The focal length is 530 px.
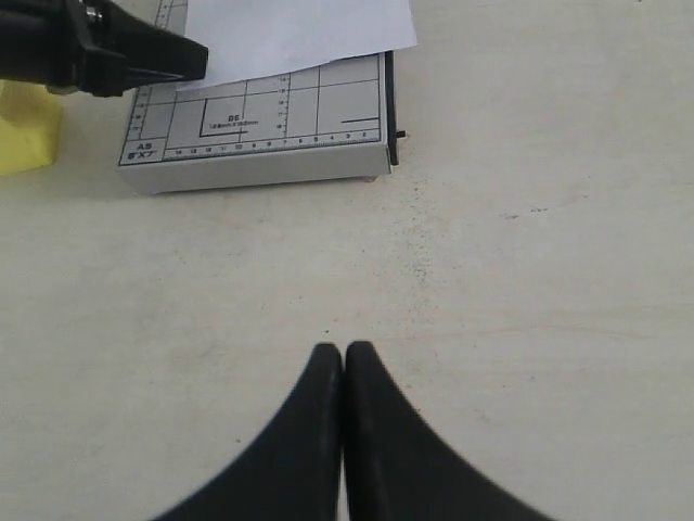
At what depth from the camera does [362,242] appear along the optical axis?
33.3 centimetres

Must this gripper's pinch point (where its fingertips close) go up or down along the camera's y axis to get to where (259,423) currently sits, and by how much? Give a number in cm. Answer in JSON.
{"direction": "down", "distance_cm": 6.9}

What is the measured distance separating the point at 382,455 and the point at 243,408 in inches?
9.38

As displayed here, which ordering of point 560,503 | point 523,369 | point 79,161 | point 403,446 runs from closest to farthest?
point 403,446, point 560,503, point 523,369, point 79,161

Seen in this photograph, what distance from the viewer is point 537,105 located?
36.0 centimetres

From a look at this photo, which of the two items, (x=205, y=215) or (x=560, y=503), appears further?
(x=205, y=215)

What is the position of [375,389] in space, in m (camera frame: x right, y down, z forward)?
(0.005, 0.027, 0.094)

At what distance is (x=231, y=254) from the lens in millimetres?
345

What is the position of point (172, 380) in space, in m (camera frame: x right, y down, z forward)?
(-0.100, 0.083, 0.310)

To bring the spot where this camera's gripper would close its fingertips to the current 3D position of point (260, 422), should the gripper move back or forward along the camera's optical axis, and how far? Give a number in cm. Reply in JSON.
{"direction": "forward", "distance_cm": 17.0}

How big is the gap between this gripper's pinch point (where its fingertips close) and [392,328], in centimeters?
18.6

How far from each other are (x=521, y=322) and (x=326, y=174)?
0.15 m

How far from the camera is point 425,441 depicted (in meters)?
0.08

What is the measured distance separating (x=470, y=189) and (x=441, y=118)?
61 mm

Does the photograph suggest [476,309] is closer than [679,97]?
Yes

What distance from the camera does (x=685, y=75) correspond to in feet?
1.15

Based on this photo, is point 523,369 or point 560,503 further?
point 523,369

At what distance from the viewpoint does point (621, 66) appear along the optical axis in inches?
14.31

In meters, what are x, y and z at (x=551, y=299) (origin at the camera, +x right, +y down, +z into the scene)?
(0.113, 0.034, 0.295)

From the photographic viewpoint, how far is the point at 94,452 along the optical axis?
29.8 cm

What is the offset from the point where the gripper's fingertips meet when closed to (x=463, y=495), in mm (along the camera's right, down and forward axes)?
(14, -1, -56)

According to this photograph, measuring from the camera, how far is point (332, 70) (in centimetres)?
35.6

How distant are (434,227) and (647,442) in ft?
0.51

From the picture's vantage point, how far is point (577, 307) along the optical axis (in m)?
0.29

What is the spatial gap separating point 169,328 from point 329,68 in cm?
19.6

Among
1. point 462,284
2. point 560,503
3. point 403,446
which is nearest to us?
point 403,446

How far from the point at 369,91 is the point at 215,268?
0.15 metres
